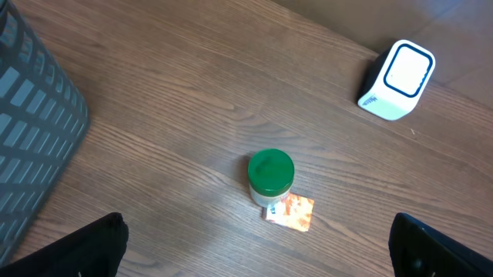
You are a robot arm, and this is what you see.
How far ahead along the tool axis is the orange packet near 288,214 from the TCP?
(A) 151.1 cm
(B) 23.8 cm
(C) 81.6 cm
(D) 44.1 cm
B
Which way is the green-lidded jar near 271,165 from the fingertips, left or right, and how far?
(A) 3.4 cm left
(B) 3.4 cm right
B
Could you tell me how far to the left or right the orange packet near 288,214 is from the fingers?
(A) 6.7 cm left
(B) 6.7 cm right
B
How far ahead of the fingertips, in the direction they point, is the green-lidded jar near 271,165?
(A) 85.0 cm
(B) 23.1 cm
(C) 12.0 cm
(D) 44.3 cm
B
